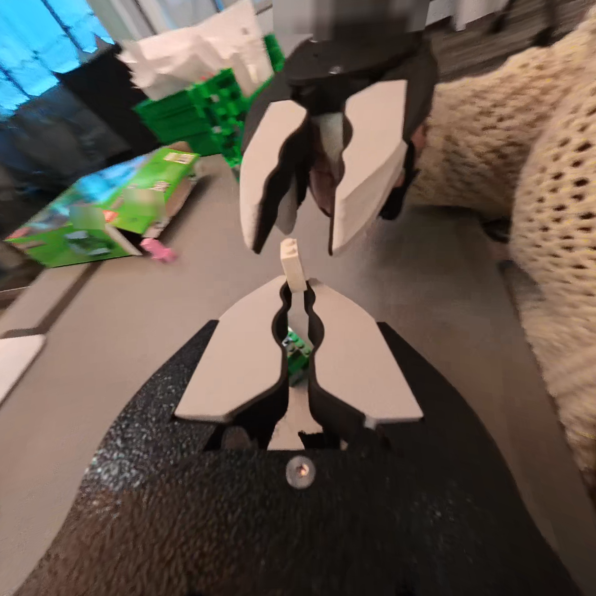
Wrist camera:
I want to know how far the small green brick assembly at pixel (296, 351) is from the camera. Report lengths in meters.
0.191

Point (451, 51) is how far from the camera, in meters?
2.316

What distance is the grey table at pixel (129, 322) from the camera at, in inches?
12.6

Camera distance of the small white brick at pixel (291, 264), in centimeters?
10.9

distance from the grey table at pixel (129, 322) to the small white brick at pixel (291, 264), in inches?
12.0

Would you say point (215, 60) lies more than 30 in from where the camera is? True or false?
False

